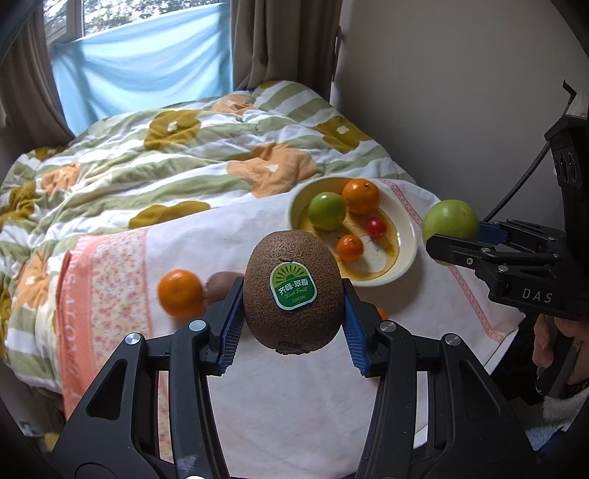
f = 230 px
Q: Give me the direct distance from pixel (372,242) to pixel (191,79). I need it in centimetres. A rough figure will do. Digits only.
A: 136
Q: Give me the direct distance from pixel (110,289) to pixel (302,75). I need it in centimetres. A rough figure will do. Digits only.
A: 137
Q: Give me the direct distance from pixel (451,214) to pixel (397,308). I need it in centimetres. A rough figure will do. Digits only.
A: 18
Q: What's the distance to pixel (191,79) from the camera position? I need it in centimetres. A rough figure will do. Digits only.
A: 104
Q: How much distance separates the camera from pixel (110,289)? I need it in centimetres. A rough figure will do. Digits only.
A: 23
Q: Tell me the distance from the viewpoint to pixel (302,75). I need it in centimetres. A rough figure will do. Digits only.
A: 113
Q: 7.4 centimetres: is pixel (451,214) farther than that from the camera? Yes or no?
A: yes
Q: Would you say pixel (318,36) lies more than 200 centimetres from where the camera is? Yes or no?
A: no
